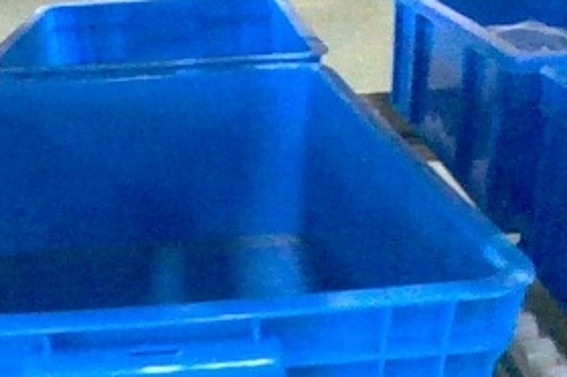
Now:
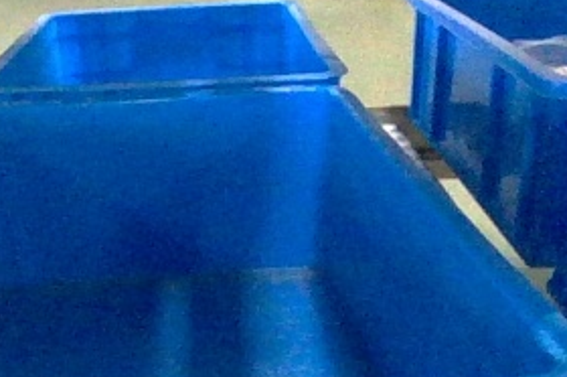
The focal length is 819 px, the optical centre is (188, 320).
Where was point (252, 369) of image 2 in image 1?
hidden
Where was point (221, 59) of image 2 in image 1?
[211, 48]
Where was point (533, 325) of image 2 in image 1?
[481, 244]
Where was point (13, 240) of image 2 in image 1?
[18, 209]
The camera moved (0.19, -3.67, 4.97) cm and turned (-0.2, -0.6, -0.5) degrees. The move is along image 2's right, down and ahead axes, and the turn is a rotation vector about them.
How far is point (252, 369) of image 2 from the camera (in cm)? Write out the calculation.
In image 1: hidden, so can't triangulate
Estimated depth: about 59.4 cm
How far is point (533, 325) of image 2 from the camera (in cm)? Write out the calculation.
In image 1: (481, 244)
Lens distortion: small
Corrected for the turn = (481, 244) rotated by (0.2, 0.6, 0.5) degrees = (491, 243)
Shift in y = 243 - 325 = -82 px
Pixels from centre = 243 - 320 = -77 px
Depth = (focal length * move down - pixels from centre * move ahead) / shift = (819 * (-3.67) - (-77) * 4.97) / (-82) = (-3005.73 - (-382.69)) / (-82) = -2623.04 / (-82) = 32.0 cm
